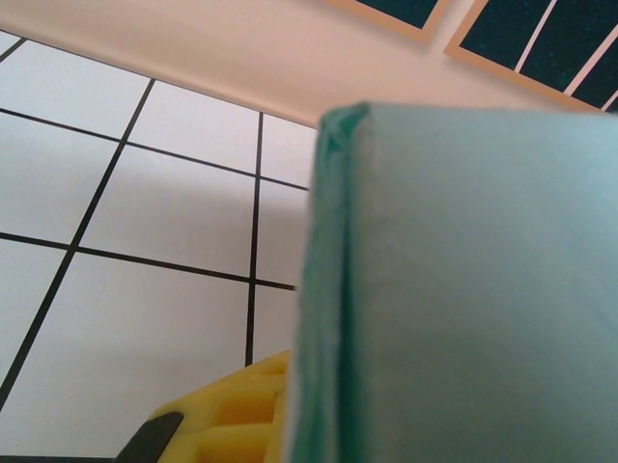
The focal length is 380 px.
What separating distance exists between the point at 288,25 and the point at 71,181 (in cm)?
23.3

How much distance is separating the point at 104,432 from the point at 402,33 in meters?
0.379

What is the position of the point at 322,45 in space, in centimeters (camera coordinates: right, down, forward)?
(1.4, -17.9, 36.1)

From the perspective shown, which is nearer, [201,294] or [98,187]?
[201,294]

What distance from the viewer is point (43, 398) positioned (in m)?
0.156

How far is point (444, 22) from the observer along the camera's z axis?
1.154 ft

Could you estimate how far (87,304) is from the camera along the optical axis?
0.615 ft

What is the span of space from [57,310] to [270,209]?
0.148m

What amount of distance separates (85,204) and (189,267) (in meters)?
0.073

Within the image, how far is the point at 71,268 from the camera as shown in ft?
0.645

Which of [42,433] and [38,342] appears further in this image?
[38,342]

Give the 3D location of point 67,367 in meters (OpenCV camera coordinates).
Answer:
(-0.105, 0.059, 0.166)

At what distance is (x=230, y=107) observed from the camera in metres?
0.352

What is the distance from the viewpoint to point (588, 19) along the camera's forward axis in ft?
1.172

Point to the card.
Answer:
[463, 289]

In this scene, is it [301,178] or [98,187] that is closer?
[98,187]

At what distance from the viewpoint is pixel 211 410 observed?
65 millimetres

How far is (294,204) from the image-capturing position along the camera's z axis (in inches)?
11.63
